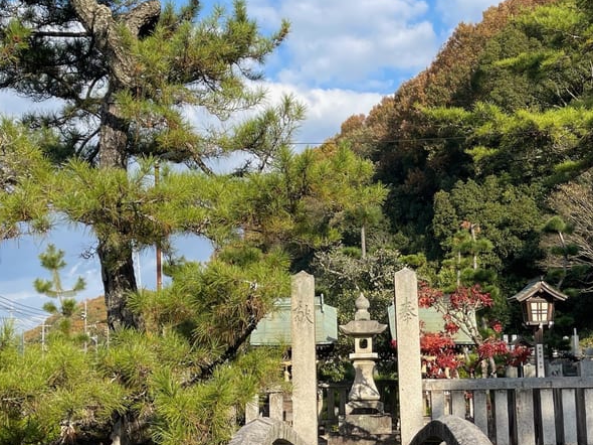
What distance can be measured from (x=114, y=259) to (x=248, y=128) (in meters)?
1.34

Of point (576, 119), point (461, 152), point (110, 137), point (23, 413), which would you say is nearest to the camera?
point (23, 413)

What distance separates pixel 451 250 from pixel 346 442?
12625mm

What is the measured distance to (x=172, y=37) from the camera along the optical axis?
6681 millimetres

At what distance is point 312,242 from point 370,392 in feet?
26.9

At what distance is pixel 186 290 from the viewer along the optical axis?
18.2 feet

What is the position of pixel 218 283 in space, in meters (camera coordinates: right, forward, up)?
(-0.49, 5.40, -0.39)

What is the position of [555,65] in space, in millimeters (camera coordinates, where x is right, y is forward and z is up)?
(3919, 12625, 2363)

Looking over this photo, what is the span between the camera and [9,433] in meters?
5.35

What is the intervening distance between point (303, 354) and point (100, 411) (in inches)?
95.6

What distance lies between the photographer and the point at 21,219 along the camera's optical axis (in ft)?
16.5

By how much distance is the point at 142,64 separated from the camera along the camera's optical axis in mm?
6276

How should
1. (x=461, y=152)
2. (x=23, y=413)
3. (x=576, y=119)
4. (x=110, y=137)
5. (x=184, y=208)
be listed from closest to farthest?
(x=23, y=413), (x=184, y=208), (x=110, y=137), (x=576, y=119), (x=461, y=152)

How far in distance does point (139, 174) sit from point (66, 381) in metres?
1.38

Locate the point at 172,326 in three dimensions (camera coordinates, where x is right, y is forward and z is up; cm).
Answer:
(-82, 570, -70)

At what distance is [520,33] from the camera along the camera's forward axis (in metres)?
28.9

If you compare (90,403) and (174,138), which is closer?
(90,403)

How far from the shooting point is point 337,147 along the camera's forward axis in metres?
5.63

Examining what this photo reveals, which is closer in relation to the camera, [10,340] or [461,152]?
[10,340]

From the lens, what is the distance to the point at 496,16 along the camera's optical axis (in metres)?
33.8

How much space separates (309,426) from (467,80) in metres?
25.3

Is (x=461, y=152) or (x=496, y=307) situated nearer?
(x=496, y=307)

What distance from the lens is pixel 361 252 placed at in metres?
22.9
